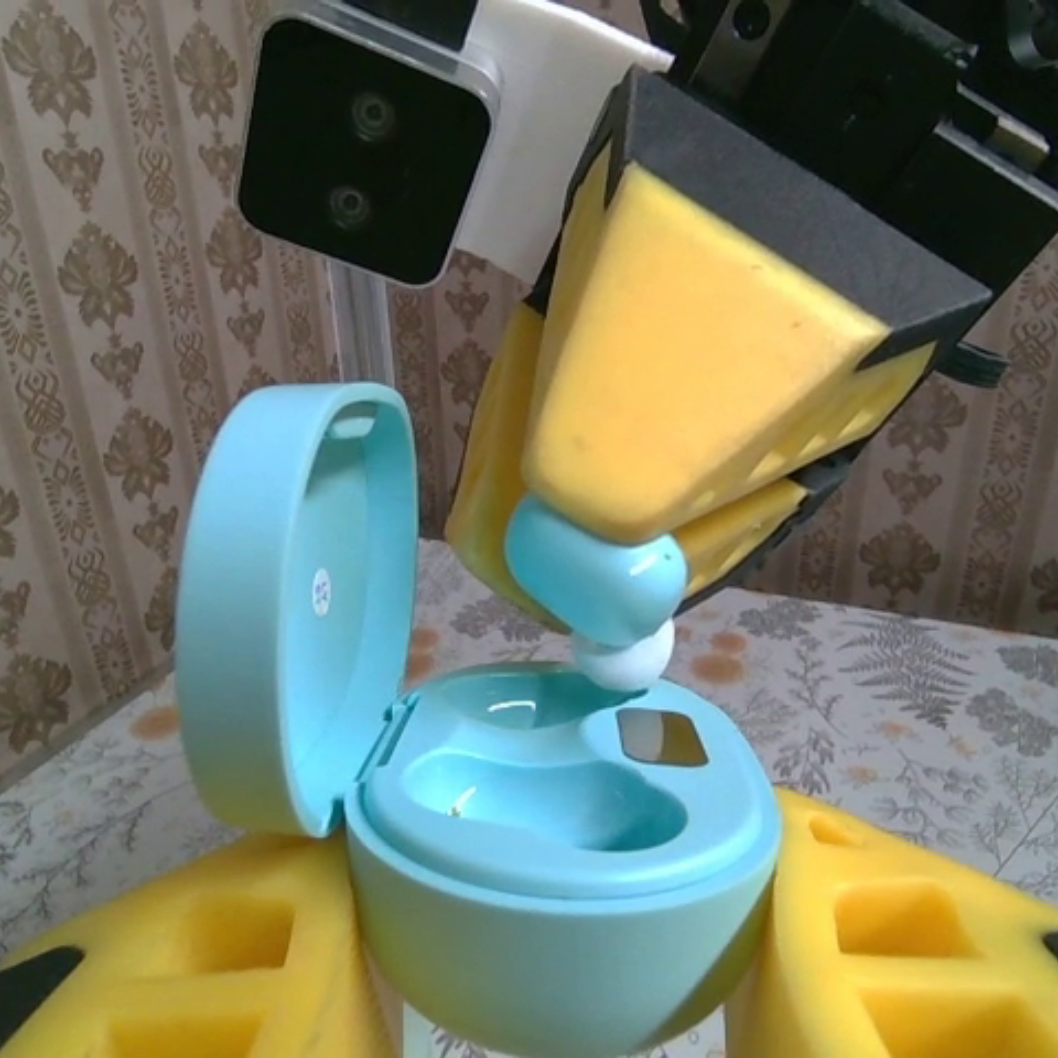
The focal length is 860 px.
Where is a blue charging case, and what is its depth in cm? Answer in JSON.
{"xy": [523, 776], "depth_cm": 8.3}
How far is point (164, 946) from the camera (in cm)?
6.2
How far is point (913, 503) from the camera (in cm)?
74.3
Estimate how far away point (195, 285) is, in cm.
69.2
